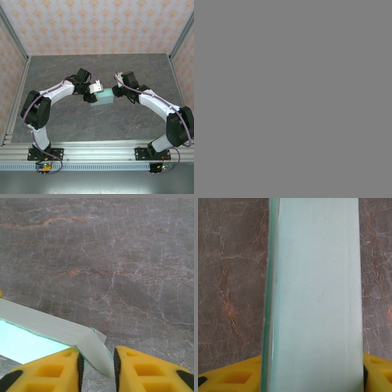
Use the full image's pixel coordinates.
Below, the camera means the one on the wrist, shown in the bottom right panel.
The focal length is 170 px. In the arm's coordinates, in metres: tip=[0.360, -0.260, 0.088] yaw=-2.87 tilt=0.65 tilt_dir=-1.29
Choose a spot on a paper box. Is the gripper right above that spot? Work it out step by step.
Paper box: pixel (316, 290)
Where the gripper would land: (316, 360)
Error right in the image ≈ 0.001 m
Error up in the image ≈ 0.034 m
Image right, in the arm's axes = (cos(yaw), sin(yaw)) = (cos(-2.87), sin(-2.87)) = (-0.963, -0.268)
Image up, in the arm's axes = (-sin(yaw), cos(yaw)) = (0.268, -0.963)
Move = error right × image right + error up × image up = 0.001 × (-0.963, -0.268) + 0.034 × (0.268, -0.963) = (0.008, -0.033) m
New position = tip + move = (0.360, -0.260) + (0.008, -0.033) = (0.368, -0.293) m
Distance to move = √(0.008² + (-0.033)²) = 0.034 m
Lined up (within 0.02 m)? 0.034 ≥ 0.02, so no
